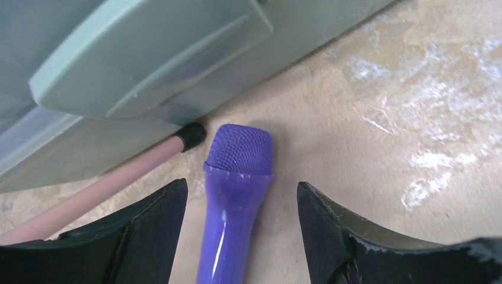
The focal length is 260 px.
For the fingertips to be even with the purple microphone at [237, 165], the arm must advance 1.6 cm.
